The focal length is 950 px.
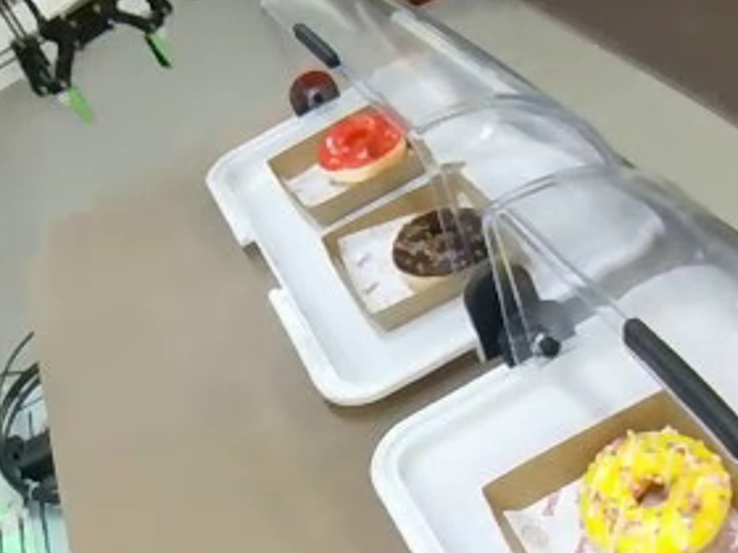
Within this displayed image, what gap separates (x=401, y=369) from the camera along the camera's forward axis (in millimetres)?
724

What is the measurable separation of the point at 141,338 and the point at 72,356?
0.272 feet

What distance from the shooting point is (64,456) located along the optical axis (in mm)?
822

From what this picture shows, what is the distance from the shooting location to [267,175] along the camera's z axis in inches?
40.44

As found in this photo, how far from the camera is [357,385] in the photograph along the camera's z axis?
73.5 centimetres

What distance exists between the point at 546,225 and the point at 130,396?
0.436m

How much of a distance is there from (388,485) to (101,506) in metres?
0.268

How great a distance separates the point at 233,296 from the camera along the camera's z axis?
91.2cm

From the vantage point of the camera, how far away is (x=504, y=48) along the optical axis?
9.622 ft

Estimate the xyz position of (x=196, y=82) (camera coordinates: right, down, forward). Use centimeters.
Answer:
(-61.4, -71.8, 342.4)

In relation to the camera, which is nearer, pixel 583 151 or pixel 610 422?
pixel 610 422

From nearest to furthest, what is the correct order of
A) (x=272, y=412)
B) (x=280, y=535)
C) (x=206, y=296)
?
(x=280, y=535), (x=272, y=412), (x=206, y=296)

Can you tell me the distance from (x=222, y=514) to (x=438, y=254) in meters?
0.281

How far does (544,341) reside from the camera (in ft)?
2.192

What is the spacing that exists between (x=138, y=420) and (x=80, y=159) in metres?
2.665

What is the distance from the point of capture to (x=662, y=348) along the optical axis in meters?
0.433

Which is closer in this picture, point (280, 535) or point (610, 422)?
point (610, 422)

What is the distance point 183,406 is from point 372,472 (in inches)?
9.34

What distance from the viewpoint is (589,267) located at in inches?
23.01

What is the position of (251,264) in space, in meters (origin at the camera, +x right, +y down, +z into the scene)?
(-0.115, -0.012, 0.941)

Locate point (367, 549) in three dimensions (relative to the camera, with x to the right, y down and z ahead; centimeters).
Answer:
(0.2, 18.7, 64.1)

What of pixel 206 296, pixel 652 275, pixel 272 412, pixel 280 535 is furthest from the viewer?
pixel 206 296
